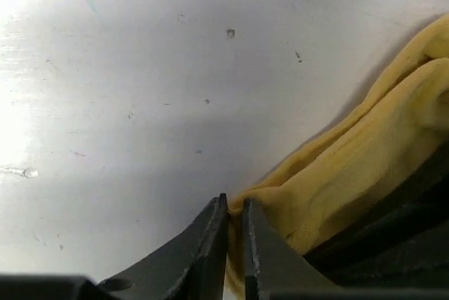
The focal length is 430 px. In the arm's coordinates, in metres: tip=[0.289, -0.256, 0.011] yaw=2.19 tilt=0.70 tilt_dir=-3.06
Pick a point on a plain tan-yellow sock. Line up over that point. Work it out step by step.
Plain tan-yellow sock: pixel (328, 183)
Where the gripper would land: (229, 202)
Offset right in the picture ≈ 0.035 m
Offset up in the picture ≈ 0.006 m
Picture right, in the arm's axes = (cos(yaw), sin(yaw)) = (cos(2.19), sin(2.19)) = (-0.580, 0.814)
Picture up, in the arm's axes = (-sin(yaw), cos(yaw)) = (-0.814, -0.580)
Move = offset right × picture right + offset up × picture up = 0.035 × (-0.580, 0.814) + 0.006 × (-0.814, -0.580) = (-0.025, 0.025) m
Target = tip + move = (0.289, -0.256) + (-0.025, 0.025) = (0.264, -0.231) m
Length of the move = √((-0.025)² + 0.025²) = 0.035 m
Already lined up (within 0.02 m)? 0.035 ≥ 0.02, so no
